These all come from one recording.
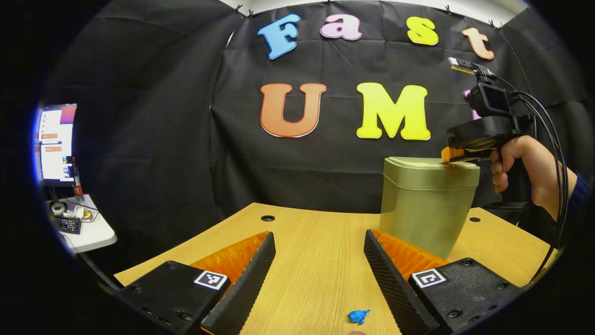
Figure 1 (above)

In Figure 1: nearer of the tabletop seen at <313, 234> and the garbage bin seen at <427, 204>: the garbage bin
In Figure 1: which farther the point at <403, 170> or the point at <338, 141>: the point at <338, 141>
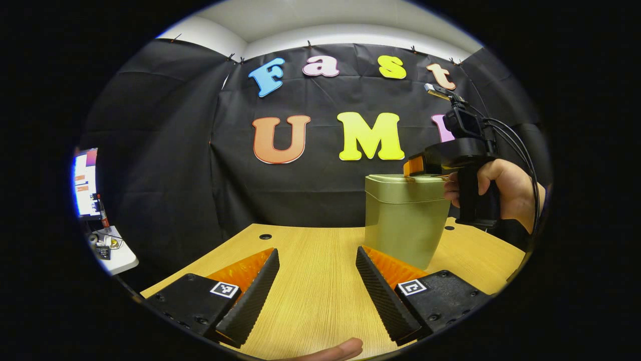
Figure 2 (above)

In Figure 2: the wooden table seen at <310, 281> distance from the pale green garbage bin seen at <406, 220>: 28.0 centimeters
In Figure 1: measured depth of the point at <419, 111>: 66.4 centimeters
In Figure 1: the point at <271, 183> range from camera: 82.9 centimeters
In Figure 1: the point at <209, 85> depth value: 75.4 centimeters
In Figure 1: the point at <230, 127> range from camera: 80.5 centimeters
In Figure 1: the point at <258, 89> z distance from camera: 79.7 centimeters
